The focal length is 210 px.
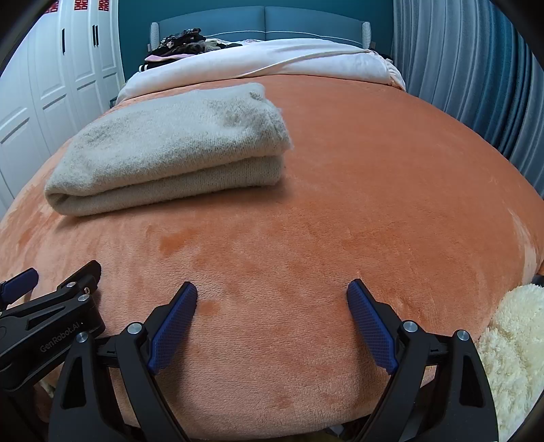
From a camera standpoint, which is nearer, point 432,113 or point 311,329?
point 311,329

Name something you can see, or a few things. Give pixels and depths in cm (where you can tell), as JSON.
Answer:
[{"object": "cream fluffy rug", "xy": [516, 356]}, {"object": "white duvet", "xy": [272, 61], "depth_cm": 77.6}, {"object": "teal headboard", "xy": [265, 20]}, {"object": "garment", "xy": [169, 146], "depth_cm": 13.8}]

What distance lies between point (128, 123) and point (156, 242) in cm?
14.5

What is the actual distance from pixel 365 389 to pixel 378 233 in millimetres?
107

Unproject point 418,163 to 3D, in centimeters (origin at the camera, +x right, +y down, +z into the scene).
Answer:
(19.8, -9.0, 22.8)

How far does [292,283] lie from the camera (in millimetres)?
117

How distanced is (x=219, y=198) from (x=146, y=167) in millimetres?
65

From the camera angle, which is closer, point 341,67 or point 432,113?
point 432,113

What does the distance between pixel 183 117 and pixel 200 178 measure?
7.6 centimetres

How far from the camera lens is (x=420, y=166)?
8.78 inches

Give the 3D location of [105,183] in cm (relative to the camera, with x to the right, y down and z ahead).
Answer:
(-14.7, -4.0, 13.7)

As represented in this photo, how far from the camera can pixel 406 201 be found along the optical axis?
171mm

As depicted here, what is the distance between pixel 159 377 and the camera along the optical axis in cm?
7.7

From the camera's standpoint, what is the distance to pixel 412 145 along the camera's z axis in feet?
0.89

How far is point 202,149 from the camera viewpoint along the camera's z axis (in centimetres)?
13.7

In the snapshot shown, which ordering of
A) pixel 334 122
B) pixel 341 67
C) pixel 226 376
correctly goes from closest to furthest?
pixel 226 376 < pixel 334 122 < pixel 341 67

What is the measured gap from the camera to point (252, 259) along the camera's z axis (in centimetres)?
12.7

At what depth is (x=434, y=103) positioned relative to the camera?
112.6 centimetres
